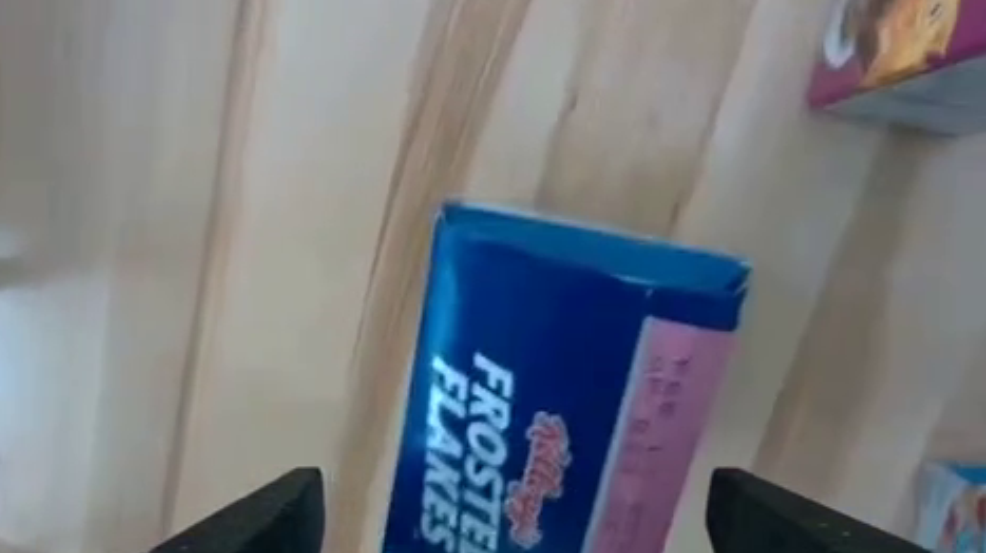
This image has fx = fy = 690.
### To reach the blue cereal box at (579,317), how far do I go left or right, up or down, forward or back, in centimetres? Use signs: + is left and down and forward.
(-0.6, -3.2, -1.0)

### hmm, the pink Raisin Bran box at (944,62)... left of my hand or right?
right

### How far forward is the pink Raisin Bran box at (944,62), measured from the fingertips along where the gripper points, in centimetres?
3.5

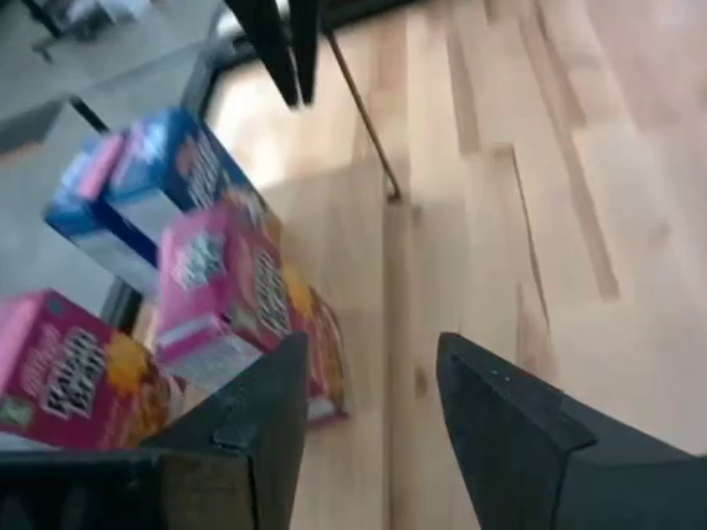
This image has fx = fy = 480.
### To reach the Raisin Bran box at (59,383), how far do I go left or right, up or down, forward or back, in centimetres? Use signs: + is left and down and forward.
(+15.0, +8.3, +11.1)

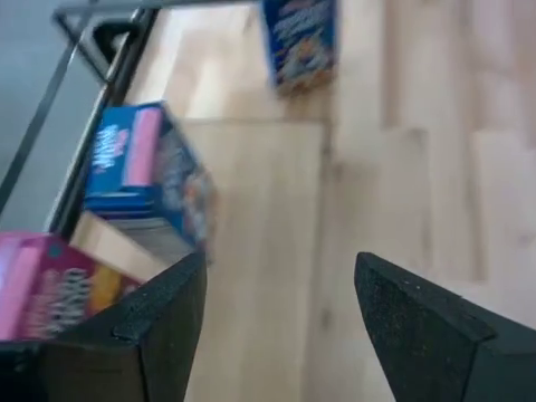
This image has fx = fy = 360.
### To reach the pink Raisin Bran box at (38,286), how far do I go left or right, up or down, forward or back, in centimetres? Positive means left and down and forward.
(+12.5, +5.4, +7.2)

